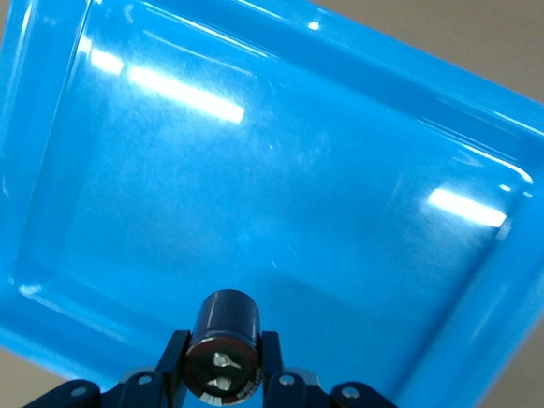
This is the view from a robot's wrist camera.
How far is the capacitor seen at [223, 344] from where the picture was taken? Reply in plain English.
In camera coordinates, the capacitor seen at [223, 344] has a depth of 0.135m.
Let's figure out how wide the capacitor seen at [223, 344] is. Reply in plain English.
For the capacitor seen at [223, 344], the width is 0.027m.
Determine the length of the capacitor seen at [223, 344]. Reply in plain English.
In the real world, the longest dimension of the capacitor seen at [223, 344] is about 0.049m.
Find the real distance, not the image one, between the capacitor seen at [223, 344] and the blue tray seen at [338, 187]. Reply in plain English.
Measured point to point, the capacitor seen at [223, 344] and the blue tray seen at [338, 187] are 0.131m apart.
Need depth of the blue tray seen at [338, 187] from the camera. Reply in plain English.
The blue tray seen at [338, 187] is at a depth of 0.225m.
